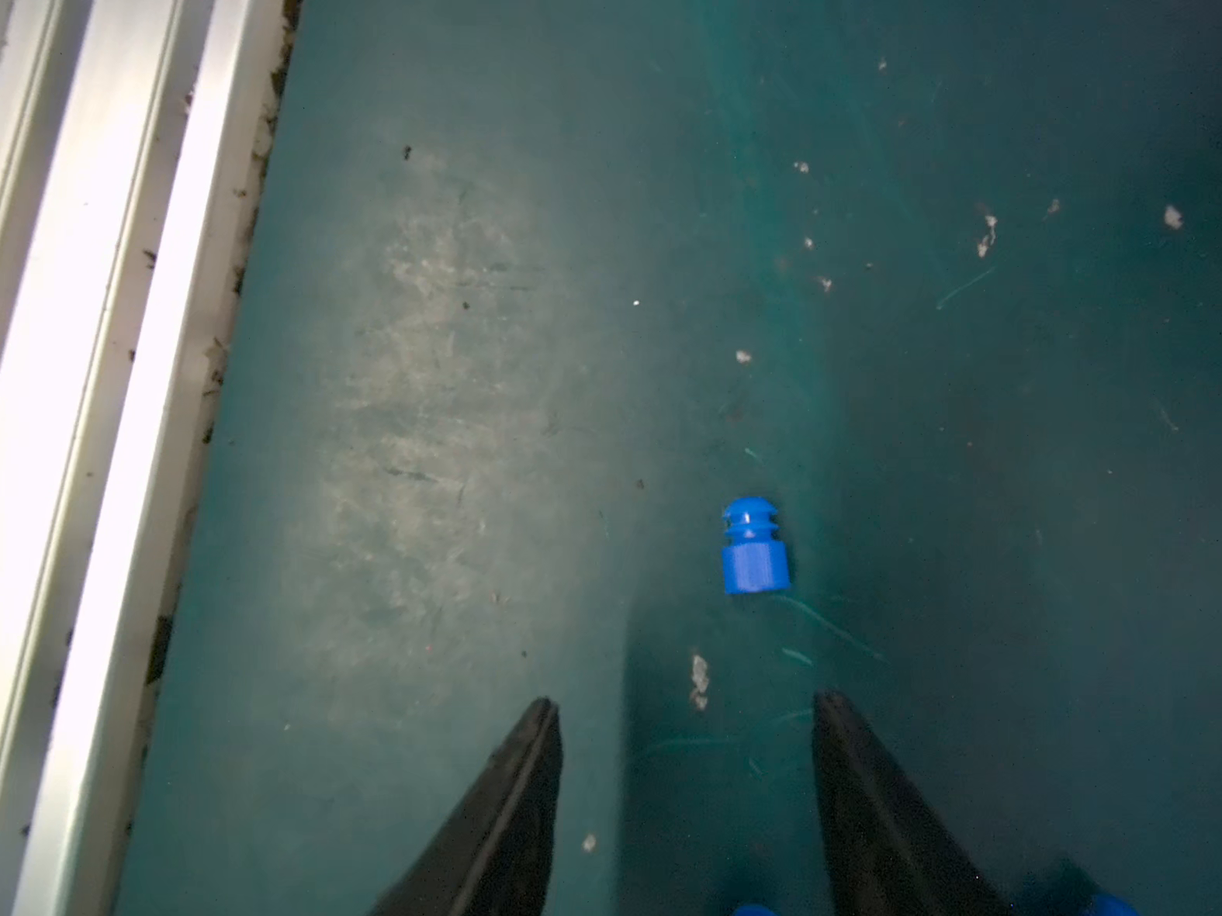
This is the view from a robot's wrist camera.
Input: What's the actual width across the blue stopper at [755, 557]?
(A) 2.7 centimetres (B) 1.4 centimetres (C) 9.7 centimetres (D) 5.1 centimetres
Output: (B) 1.4 centimetres
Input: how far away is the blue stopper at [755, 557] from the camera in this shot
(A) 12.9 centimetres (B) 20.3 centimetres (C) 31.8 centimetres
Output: (A) 12.9 centimetres
